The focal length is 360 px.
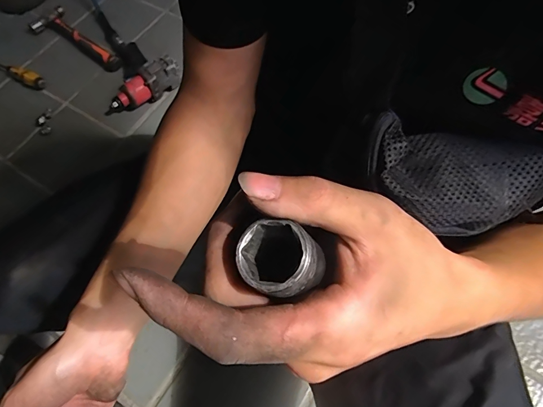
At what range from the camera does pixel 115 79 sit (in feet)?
2.897

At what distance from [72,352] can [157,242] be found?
102 millimetres

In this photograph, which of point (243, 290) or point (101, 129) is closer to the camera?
point (243, 290)

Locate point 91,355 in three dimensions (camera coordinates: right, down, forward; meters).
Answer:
(-0.136, 0.115, 0.254)

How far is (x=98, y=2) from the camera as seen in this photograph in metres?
1.008

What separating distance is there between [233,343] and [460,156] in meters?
0.210

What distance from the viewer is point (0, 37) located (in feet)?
3.148

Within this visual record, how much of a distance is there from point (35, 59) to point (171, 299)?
3.607ft

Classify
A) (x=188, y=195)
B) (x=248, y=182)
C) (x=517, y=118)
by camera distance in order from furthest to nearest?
(x=188, y=195)
(x=517, y=118)
(x=248, y=182)

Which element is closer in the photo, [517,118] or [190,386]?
[517,118]

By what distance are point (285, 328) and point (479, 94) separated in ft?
0.652

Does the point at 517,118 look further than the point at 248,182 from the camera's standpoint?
Yes

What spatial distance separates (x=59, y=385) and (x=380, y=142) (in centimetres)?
27.7

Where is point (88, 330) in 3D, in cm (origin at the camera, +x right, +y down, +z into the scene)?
(-13.9, 9.6, 25.5)

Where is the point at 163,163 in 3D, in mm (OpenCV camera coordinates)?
(-95, -35, 304)

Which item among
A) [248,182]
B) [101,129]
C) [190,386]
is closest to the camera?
[248,182]

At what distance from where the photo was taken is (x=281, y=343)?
11.7 cm

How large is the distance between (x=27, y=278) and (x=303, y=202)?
349 millimetres

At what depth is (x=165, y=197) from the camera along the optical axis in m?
0.297

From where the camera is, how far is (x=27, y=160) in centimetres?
77.2

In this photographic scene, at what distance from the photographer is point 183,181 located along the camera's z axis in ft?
0.997

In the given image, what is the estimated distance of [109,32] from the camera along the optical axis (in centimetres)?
95.1

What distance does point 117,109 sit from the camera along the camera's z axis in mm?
835
